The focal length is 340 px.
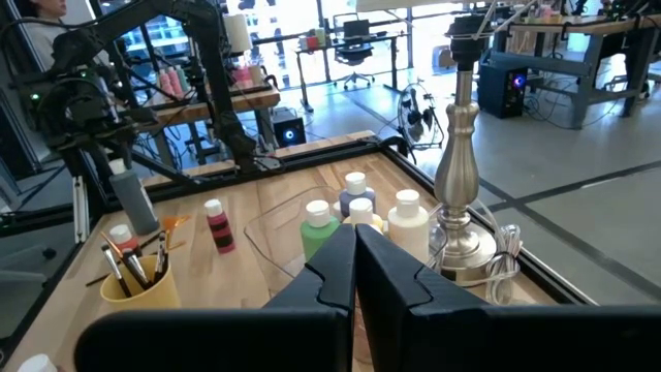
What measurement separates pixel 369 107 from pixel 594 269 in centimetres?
267.4

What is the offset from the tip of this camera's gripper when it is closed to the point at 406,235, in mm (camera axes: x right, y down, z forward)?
(81, 39, 285)

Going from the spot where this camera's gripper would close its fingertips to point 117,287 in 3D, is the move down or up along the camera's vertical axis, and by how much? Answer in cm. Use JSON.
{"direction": "down", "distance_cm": 11.3}

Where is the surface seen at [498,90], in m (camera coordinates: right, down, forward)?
(1.588, -0.888, 3.126)

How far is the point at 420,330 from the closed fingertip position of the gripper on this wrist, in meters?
0.05

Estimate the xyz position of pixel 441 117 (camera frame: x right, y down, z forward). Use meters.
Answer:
(0.954, -0.575, 2.834)

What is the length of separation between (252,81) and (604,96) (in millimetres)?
2894

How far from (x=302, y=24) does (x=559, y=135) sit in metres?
2.66

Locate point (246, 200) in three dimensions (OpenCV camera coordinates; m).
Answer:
(-0.190, 0.036, 0.782)

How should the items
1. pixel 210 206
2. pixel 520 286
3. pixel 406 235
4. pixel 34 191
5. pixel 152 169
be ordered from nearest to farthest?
pixel 406 235
pixel 520 286
pixel 210 206
pixel 152 169
pixel 34 191

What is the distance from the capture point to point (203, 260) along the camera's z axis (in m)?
0.60

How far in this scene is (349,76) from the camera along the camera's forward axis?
4657 millimetres

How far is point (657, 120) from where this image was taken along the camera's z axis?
2790 millimetres

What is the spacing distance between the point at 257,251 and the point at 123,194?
0.975 ft

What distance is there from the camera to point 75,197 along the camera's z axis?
2.413 ft

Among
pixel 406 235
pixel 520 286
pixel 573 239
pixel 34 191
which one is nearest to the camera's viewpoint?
pixel 406 235

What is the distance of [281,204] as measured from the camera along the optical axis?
0.75 meters

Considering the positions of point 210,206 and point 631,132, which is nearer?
point 210,206

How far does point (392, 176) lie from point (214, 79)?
0.46 m

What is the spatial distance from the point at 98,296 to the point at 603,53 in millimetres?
3438

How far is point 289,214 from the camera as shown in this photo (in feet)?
2.33

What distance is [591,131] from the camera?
2.79 m

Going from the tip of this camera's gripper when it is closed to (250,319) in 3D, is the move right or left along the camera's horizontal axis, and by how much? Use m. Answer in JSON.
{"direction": "left", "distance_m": 0.019}

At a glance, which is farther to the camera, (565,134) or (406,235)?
(565,134)

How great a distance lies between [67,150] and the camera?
2.354 ft

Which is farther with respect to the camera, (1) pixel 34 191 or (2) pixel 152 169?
(1) pixel 34 191

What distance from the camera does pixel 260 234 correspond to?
0.66m
